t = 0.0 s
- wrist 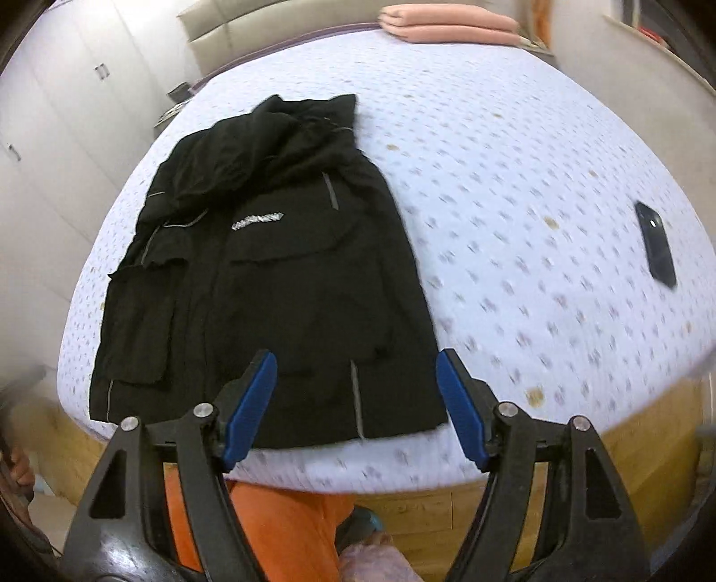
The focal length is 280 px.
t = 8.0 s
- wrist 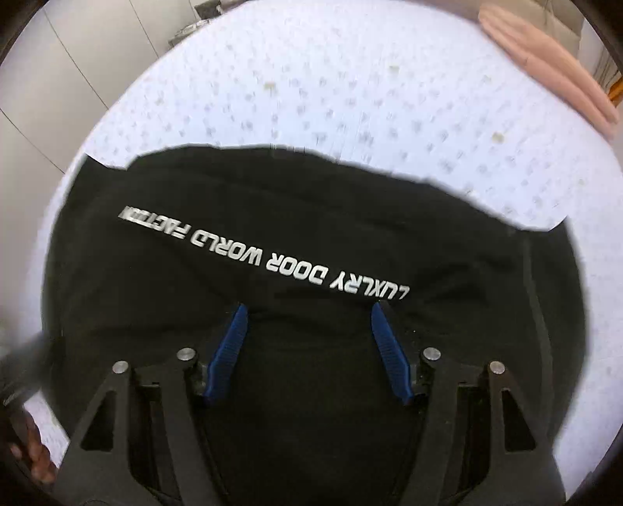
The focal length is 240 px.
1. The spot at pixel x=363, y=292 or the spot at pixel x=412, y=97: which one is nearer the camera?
The spot at pixel x=363, y=292
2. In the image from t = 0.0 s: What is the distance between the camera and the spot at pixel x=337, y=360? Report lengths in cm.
24.5 cm
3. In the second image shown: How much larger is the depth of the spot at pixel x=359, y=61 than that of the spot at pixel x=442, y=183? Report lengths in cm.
11.2 cm
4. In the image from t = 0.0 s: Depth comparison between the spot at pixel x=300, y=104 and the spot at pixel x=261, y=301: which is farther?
The spot at pixel x=300, y=104
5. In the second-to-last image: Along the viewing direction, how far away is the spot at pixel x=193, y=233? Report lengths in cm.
36.6 cm
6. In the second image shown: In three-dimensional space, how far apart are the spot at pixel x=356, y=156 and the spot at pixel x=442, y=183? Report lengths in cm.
9.6 cm
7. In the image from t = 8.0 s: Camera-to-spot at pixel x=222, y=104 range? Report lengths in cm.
28.4 cm
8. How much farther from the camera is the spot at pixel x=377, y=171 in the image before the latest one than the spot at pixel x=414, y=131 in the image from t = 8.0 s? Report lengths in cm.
10.2 cm
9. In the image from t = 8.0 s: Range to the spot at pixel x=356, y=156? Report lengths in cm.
22.7 cm
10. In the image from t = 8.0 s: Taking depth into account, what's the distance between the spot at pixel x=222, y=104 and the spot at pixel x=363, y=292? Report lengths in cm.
32.3 cm
